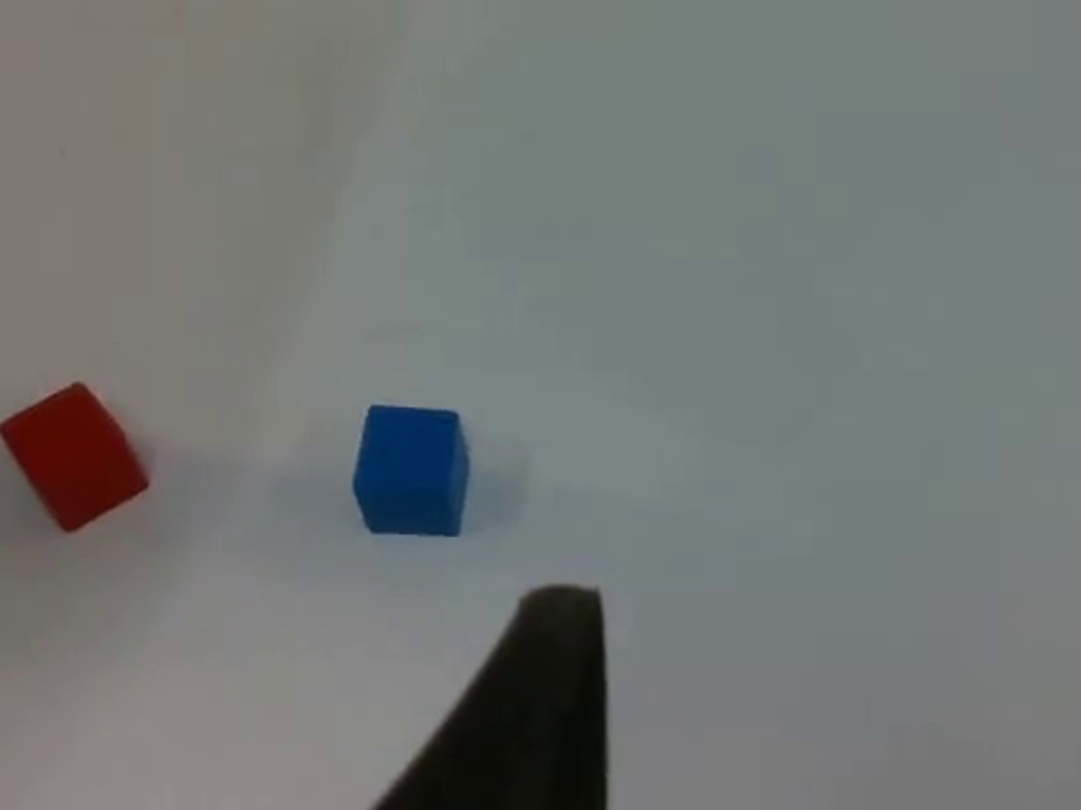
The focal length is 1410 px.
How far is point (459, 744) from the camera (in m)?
0.089
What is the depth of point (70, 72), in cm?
57.3
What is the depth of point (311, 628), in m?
0.417
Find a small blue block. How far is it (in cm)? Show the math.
Pixel: (413, 473)
Edge pixels: (406, 534), (416, 409)
Size in pixels = √((416 - 406)² + (534 - 409)²) = 125 px
Actual size ≈ 3.9 cm
Distance = focal length × actual size / size in pixels = 1410 × 3.9 / 125 = 44.0 cm
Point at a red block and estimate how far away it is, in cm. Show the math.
Pixel: (82, 468)
Edge pixels: (41, 401), (109, 511)
Size in pixels = √((109 - 41)² + (511 - 401)²) = 129 px
Actual size ≈ 4.0 cm
Distance = focal length × actual size / size in pixels = 1410 × 4.0 / 129 = 43.7 cm
